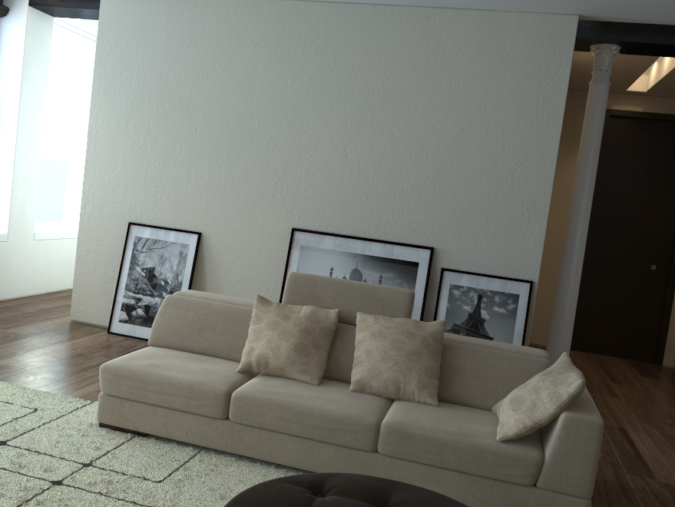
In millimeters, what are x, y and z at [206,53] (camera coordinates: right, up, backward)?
(-1115, 1708, -5780)

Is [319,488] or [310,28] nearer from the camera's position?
[319,488]

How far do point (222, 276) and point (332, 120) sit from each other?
1.62 metres

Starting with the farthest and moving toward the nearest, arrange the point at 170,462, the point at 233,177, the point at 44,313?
the point at 44,313, the point at 233,177, the point at 170,462

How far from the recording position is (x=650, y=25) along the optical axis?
5.26 metres

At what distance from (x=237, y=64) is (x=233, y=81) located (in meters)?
0.14

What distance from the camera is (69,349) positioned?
5268 millimetres

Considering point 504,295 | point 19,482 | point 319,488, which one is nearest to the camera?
point 319,488

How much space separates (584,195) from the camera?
5543 millimetres

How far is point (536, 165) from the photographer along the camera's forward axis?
17.1 feet

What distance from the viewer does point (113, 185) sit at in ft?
19.8

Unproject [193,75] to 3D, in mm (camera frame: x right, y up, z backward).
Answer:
(-1242, 1529, -5821)

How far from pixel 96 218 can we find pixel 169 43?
1.69 m

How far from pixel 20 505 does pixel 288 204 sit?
338 centimetres

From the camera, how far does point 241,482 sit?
325 centimetres

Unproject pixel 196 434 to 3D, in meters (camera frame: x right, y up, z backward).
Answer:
(-0.74, -0.95, -3.56)

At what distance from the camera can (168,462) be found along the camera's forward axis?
3377mm

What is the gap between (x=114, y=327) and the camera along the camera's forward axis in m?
5.92

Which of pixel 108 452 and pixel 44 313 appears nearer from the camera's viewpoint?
pixel 108 452

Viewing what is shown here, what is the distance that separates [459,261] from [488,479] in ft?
7.84

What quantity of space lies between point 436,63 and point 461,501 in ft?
11.1

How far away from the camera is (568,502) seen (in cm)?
315

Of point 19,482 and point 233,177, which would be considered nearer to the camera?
point 19,482
